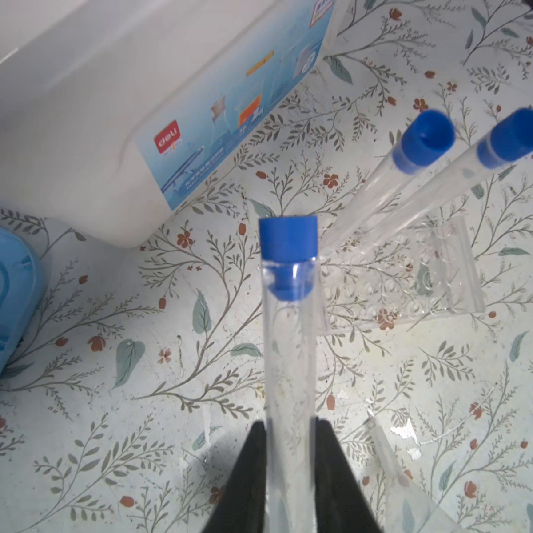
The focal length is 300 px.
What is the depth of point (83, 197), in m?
0.136
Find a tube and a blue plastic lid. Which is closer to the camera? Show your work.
Tube: pixel (287, 234), depth: about 7.3 cm
Blue plastic lid: pixel (427, 141), depth: about 10.4 cm
Compare the depths: 7.3 < 10.4
Closer to the camera: tube
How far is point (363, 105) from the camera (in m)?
0.297
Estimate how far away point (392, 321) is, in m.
0.259
